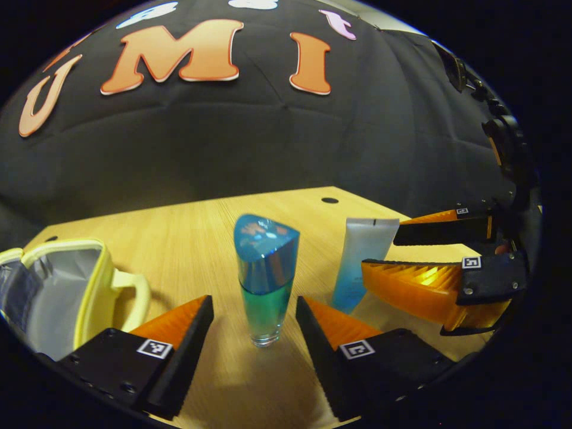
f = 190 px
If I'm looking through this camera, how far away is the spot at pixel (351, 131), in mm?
695 millimeters
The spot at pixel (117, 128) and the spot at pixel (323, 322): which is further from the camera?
the spot at pixel (117, 128)
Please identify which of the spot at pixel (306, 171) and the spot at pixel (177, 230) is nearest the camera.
the spot at pixel (177, 230)
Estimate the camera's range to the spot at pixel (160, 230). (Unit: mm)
368 millimeters
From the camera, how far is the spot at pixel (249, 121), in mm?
496 millimeters
